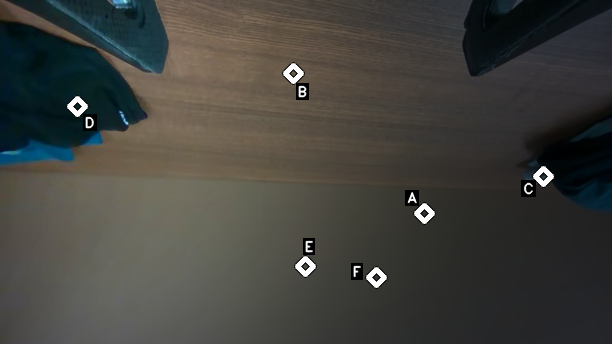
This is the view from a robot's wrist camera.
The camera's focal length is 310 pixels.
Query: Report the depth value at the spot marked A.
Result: Depth: 67.3 centimetres.
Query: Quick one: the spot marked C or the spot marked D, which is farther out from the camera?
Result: The spot marked C is further.
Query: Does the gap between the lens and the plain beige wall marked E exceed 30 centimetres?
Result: Yes
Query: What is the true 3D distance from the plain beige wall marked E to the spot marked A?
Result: Somewhere around 28.9 centimetres.
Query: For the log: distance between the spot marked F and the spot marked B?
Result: Around 41.5 centimetres.
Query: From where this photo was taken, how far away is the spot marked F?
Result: Maybe 58.7 centimetres.
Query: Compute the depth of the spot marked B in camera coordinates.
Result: The spot marked B sits about 35.8 centimetres away.
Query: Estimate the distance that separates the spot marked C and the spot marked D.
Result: It's about 75.7 centimetres.
